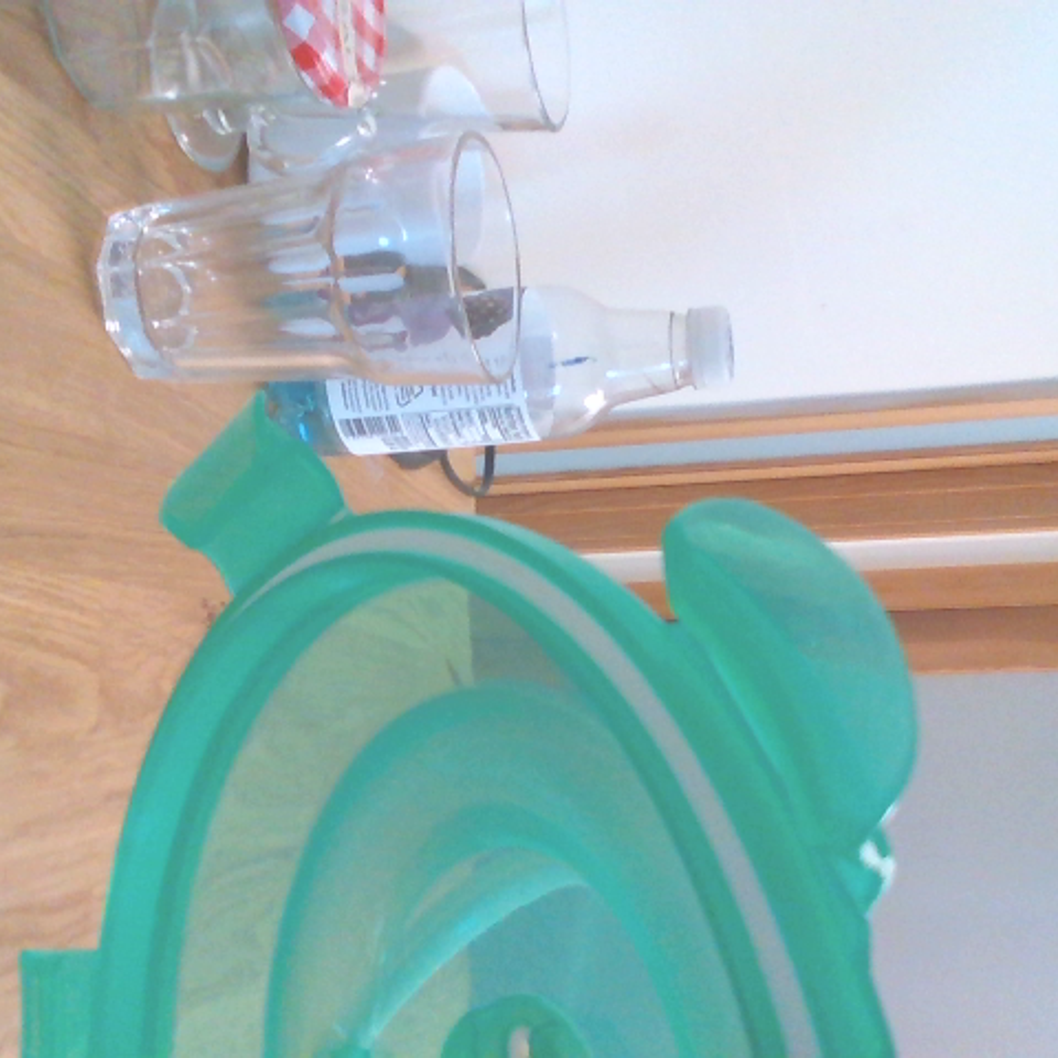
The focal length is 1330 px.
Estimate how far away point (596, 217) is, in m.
0.76
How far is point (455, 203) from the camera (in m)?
0.43
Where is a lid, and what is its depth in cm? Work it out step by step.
Pixel: (708, 325)
Edge pixels: (706, 307), (714, 386)
Size in pixels = √((714 - 706)² + (386 - 307)²) = 79 px
Actual size ≈ 3.2 cm
Depth = focal length · actual size / size in pixels = 1330 · 3.2 / 79 = 53.9 cm
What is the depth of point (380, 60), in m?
0.47
